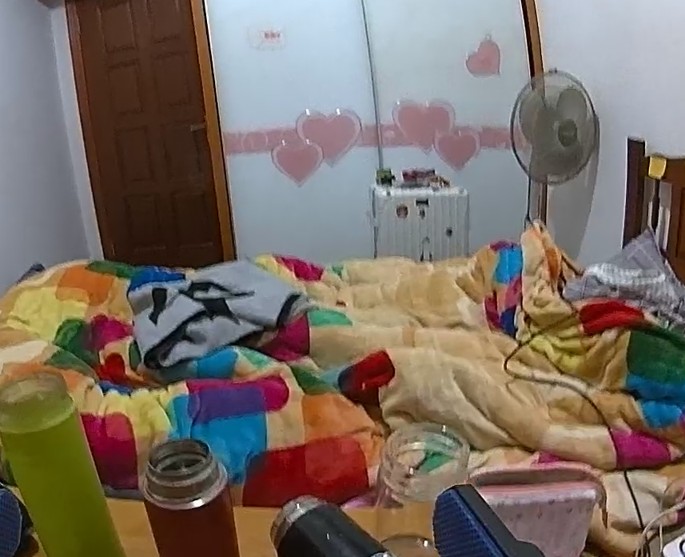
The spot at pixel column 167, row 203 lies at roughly 283.0 centimetres from the camera.
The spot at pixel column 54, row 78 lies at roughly 245.3 centimetres from the camera.
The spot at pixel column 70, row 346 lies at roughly 93.2 centimetres from the camera.
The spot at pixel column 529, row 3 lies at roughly 199.7 centimetres from the camera.
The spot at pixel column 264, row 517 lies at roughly 41.0 centimetres from the camera.
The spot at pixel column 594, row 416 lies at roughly 69.2 centimetres from the camera.
